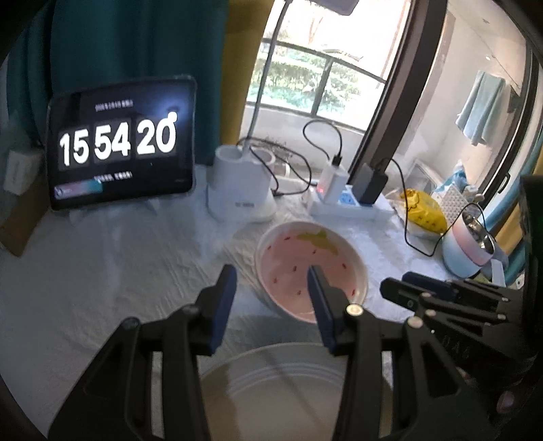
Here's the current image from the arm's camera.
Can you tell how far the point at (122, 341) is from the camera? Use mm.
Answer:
54 mm
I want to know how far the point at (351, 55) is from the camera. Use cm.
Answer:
134.4 cm
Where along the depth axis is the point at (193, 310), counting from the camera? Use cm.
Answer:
7.6 cm
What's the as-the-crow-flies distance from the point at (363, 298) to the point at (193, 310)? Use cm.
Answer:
16.4 cm
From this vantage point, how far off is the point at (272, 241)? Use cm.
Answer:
21.9 cm
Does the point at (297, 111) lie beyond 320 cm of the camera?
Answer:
no
